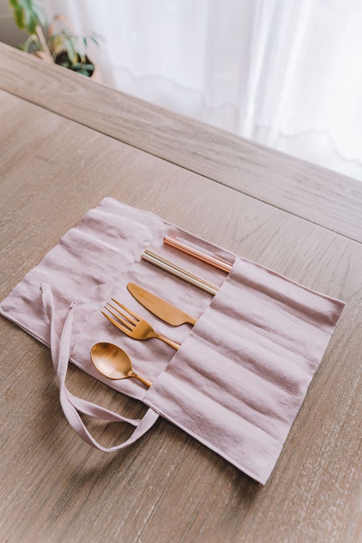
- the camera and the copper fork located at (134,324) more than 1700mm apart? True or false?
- false
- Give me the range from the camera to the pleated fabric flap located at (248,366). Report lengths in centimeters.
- 64.2cm
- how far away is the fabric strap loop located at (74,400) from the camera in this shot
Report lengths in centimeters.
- 61.7cm
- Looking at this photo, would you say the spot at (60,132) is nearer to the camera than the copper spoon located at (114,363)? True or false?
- false
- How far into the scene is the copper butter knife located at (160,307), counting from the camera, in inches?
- 27.1in
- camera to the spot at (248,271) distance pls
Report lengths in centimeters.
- 71.4cm
